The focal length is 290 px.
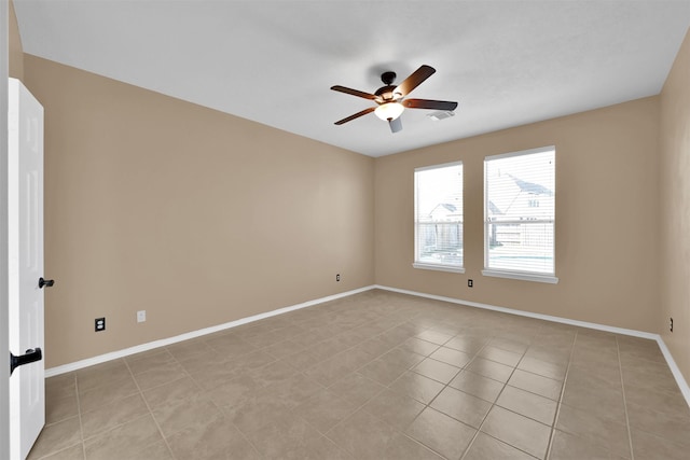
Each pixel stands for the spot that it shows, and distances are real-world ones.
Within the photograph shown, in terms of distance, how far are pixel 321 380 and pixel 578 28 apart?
336 cm

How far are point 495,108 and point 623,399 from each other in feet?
10.0

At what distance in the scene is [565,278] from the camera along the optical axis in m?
3.80

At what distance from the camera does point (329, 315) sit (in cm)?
420

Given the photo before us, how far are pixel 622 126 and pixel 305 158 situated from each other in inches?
161

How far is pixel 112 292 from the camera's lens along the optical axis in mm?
2832

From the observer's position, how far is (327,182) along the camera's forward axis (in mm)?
5027

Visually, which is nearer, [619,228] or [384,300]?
[619,228]

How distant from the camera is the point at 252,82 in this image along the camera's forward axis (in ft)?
9.55

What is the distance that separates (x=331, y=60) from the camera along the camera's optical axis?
8.30 feet

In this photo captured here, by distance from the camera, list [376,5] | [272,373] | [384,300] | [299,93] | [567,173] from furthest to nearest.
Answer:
[384,300], [567,173], [299,93], [272,373], [376,5]

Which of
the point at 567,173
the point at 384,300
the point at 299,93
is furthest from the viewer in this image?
the point at 384,300

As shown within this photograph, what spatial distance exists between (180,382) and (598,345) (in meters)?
4.13

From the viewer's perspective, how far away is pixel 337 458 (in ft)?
5.32

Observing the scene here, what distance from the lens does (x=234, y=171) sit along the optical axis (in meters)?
3.75

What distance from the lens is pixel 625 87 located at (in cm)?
303

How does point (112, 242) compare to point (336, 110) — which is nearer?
point (112, 242)

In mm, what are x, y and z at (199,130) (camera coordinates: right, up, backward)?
(-1708, 1168, -3424)

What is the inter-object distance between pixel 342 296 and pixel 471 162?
10.3 feet

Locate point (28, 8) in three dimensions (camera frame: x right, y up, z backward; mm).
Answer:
(-2128, 1494, -1955)

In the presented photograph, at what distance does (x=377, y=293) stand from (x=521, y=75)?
3.96 meters

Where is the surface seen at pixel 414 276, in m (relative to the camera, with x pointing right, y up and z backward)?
(1.29, -0.86, -5.38)

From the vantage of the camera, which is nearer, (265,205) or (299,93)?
(299,93)
